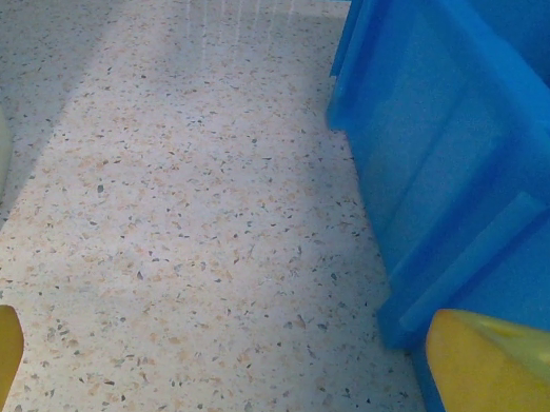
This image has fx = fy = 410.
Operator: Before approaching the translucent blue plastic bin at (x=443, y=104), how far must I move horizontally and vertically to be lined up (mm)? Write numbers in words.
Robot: seventy-seven millimetres right / thirty-two millimetres up
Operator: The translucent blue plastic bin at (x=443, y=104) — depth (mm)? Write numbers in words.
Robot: one hundred forty-three millimetres
